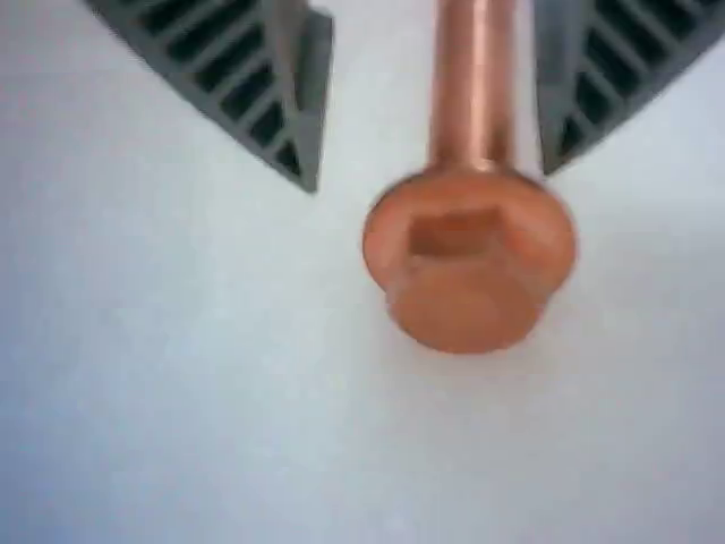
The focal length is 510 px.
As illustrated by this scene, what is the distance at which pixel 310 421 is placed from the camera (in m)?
0.19

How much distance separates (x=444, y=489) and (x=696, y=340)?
0.11 m

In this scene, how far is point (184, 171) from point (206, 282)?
0.04 meters

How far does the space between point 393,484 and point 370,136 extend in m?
0.15

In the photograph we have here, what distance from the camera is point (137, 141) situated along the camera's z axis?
0.12m

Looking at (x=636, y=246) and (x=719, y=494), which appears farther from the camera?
(x=719, y=494)

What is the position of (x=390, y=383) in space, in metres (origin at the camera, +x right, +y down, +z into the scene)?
(0.010, 0.038, 0.175)

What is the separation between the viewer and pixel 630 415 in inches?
7.45

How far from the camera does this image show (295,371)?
17.0 centimetres

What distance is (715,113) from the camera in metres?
0.12

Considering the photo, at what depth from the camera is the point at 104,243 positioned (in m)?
0.14

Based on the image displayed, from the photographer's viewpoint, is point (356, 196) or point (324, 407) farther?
point (324, 407)

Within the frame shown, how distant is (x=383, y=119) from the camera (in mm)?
119

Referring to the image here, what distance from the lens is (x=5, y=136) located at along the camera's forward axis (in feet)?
0.40

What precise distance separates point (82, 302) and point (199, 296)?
3.4 centimetres

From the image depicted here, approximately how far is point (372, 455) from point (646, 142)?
0.466ft

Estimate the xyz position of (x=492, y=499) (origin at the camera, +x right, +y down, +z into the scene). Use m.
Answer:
(0.056, 0.097, 0.220)

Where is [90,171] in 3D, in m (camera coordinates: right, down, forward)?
(-0.067, -0.025, 0.126)

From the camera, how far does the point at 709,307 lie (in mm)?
158

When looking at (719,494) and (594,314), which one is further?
(719,494)

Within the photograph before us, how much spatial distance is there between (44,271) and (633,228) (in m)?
0.16
